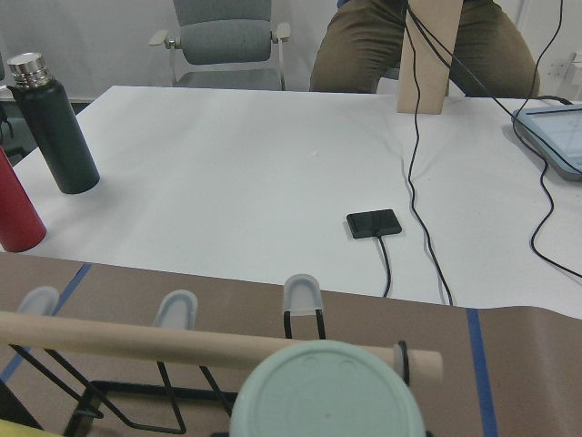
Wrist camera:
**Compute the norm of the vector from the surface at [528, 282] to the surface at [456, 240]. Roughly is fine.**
The estimated distance from the surface at [456, 240] to the surface at [528, 282] is 0.11 m.

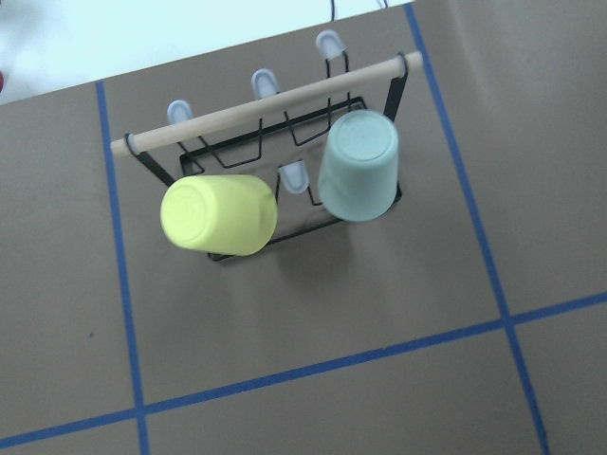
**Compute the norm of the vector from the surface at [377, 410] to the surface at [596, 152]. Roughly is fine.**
The estimated distance from the surface at [596, 152] to the surface at [377, 410] is 0.39 m.

